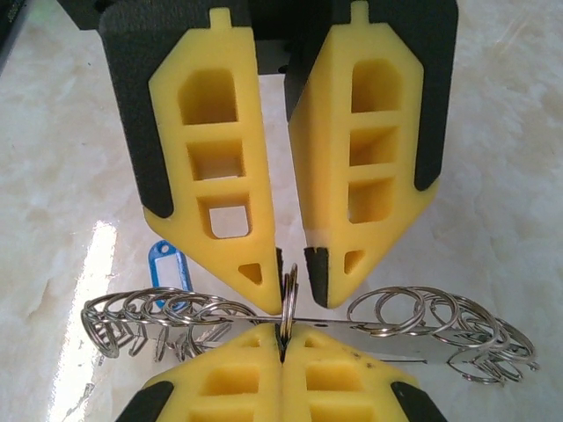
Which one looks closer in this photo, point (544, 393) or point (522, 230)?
point (544, 393)

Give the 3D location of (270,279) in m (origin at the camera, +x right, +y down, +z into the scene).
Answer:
(-0.003, 0.014, 0.077)

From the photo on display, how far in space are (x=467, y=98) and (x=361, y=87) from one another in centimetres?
30.3

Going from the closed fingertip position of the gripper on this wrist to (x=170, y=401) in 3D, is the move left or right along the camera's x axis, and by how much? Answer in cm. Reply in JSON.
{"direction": "left", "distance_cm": 1.9}

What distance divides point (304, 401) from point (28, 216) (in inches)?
9.96

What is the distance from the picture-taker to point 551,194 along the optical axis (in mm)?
279

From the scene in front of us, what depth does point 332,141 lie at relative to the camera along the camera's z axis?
0.070m

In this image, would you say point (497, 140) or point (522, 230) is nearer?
point (522, 230)

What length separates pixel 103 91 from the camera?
0.948 ft

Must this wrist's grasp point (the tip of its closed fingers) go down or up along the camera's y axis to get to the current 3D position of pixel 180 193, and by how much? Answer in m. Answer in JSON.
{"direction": "up", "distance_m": 0.039}

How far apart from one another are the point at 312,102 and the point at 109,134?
0.779 ft

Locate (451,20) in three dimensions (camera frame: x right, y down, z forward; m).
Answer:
(0.033, -0.037, 0.066)

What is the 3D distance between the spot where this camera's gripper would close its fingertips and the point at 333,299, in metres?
0.022

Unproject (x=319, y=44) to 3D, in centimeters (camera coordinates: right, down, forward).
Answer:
(0.8, -3.6, 7.3)

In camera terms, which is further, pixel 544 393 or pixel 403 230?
pixel 544 393

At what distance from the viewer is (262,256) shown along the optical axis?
75 millimetres

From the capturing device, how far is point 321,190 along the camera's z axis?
0.081 metres

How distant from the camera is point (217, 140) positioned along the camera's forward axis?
67 millimetres

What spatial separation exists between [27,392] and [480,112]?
39.6cm

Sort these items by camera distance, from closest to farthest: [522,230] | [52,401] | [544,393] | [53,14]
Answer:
1. [52,401]
2. [544,393]
3. [522,230]
4. [53,14]

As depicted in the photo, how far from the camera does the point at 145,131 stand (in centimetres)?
6.5

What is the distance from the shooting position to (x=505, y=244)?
0.839 ft

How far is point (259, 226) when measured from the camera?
73 mm

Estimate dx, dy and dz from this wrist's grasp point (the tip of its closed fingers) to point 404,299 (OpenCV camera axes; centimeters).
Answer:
(8.2, 2.2, 13.8)

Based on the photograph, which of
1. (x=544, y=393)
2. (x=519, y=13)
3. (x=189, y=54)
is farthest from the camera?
(x=519, y=13)

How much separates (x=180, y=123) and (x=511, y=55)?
414 millimetres

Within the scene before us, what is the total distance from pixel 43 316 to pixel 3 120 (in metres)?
0.166
